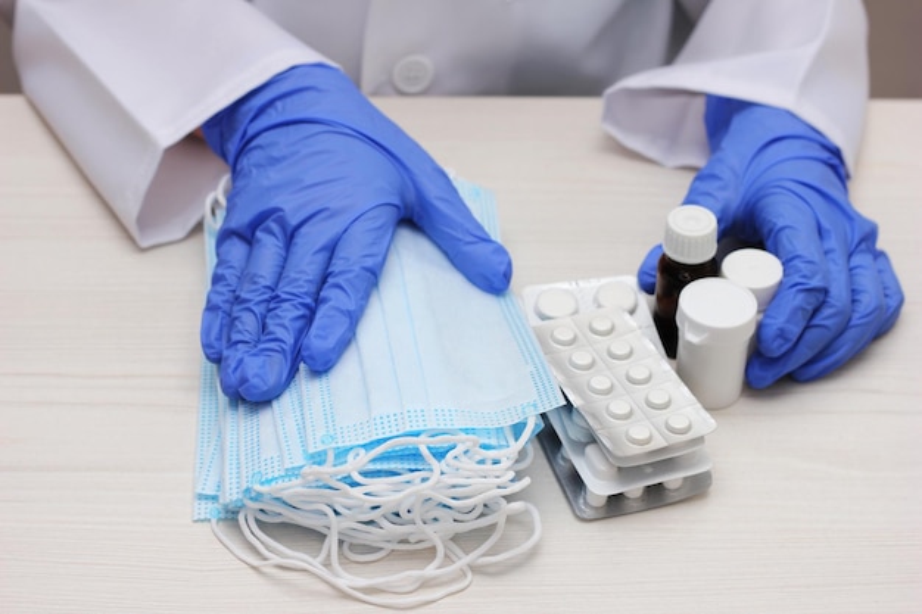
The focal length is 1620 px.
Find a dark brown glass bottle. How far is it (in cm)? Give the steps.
Location: (682, 265)
Endpoints: (666, 354), (698, 206)
Span in pixels = √((698 - 666)² + (354 - 206)²) = 151 px
Actual span ≈ 6.4 cm
Distance from the camera = focal length · actual span / span in pixels = 1620 · 6.4 / 151 = 68.7 cm
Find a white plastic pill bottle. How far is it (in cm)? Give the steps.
Location: (715, 339)
Endpoints: (712, 408), (718, 277)
Span in pixels = √((718 - 712)² + (408 - 277)²) = 131 px
Actual span ≈ 5.5 cm
Distance from the camera = focal length · actual span / span in pixels = 1620 · 5.5 / 131 = 68.0 cm
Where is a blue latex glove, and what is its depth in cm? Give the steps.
Location: (317, 224)
Endpoints: (243, 398), (370, 103)
Span in pixels = √((370 - 243)² + (398 - 103)²) = 321 px
Actual span ≈ 14.3 cm
Distance from the camera = focal length · actual span / span in pixels = 1620 · 14.3 / 321 = 72.2 cm
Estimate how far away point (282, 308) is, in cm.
67.9
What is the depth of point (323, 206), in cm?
72.1
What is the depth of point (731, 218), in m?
0.762
